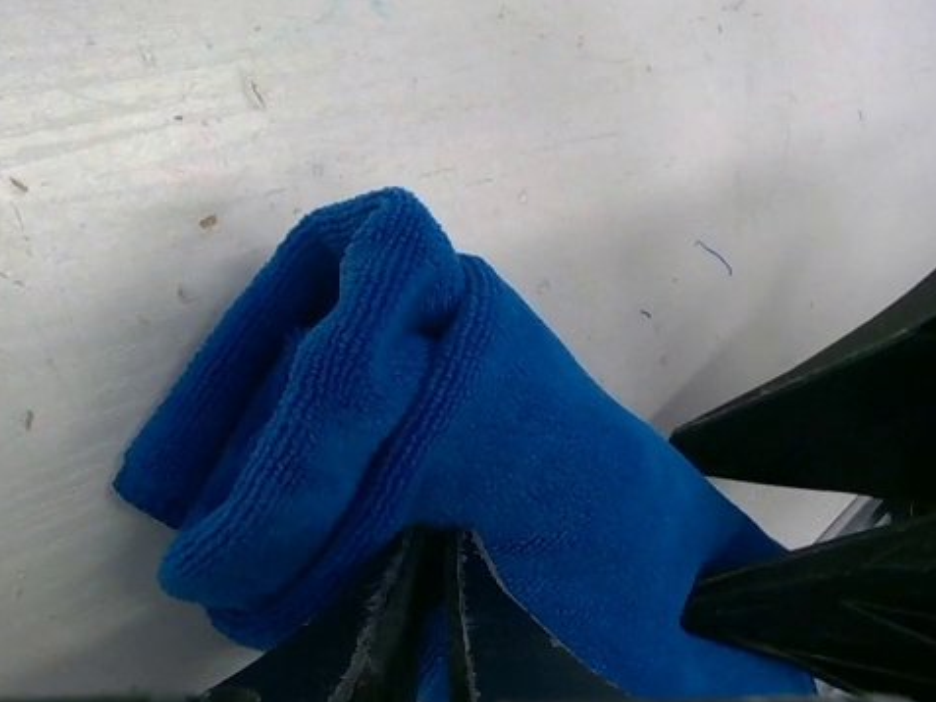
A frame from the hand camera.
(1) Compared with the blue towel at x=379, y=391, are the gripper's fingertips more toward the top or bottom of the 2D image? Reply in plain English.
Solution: The gripper's fingertips are nearer the bottom of the 2D image than the blue towel at x=379, y=391.
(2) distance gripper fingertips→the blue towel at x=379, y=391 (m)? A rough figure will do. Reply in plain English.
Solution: The gap from the gripper tips to the blue towel is around 0.04 m.
